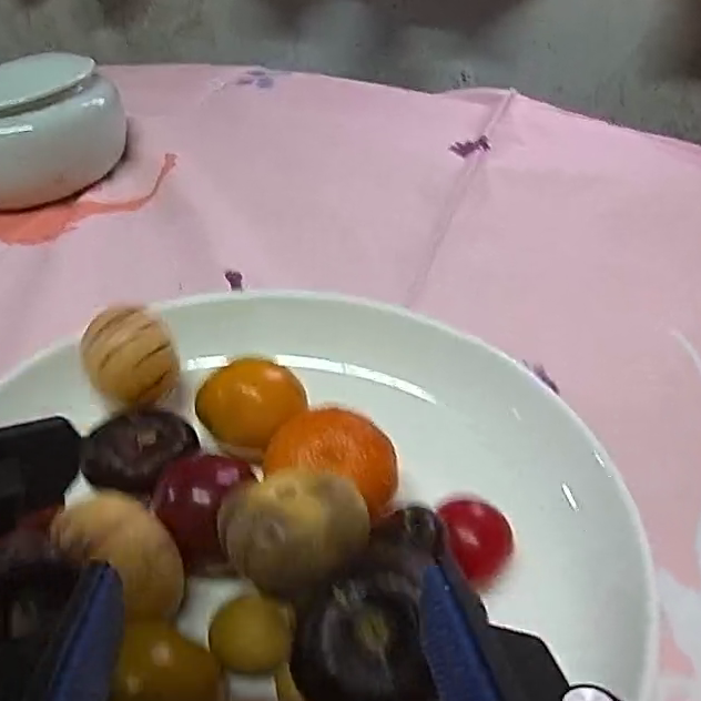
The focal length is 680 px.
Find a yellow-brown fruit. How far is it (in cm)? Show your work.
Pixel: (297, 528)
Endpoints: (235, 571), (351, 480)
Size in pixels = sqrt((351 - 235)^2 + (571 - 480)^2) = 147 px
Real size: about 4.2 cm
Depth = focal length * real size / size in pixels = 680 * 4.2 / 147 = 19.4 cm
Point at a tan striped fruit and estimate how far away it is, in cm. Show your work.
Pixel: (128, 356)
Endpoints: (117, 306), (143, 408)
Size in pixels = sqrt((143 - 117)^2 + (408 - 306)^2) = 105 px
Real size: about 4.1 cm
Depth = focal length * real size / size in pixels = 680 * 4.1 / 105 = 26.6 cm
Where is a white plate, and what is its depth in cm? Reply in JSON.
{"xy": [564, 456], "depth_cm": 23.0}
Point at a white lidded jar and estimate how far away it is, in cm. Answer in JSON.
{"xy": [33, 145], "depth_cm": 40.4}
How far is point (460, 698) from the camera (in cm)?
9.2
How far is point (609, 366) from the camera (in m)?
0.295
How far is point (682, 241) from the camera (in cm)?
36.5
